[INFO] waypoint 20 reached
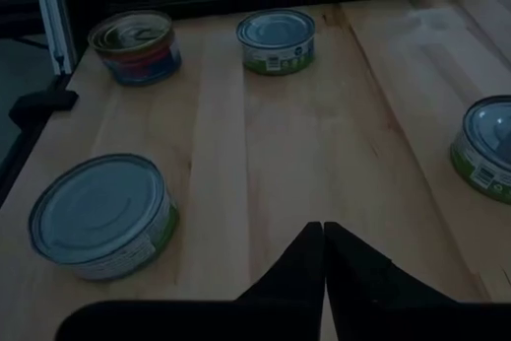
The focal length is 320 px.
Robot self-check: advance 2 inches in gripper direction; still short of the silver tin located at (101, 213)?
Yes.

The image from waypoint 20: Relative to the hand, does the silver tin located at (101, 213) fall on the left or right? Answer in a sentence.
It's left for the silver tin located at (101, 213).

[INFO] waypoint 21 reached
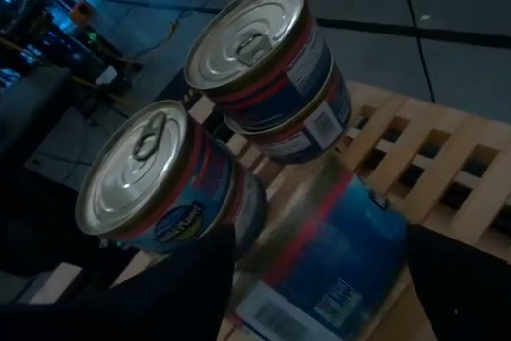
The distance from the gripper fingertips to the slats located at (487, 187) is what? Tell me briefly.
Looks like 4.0 inches.

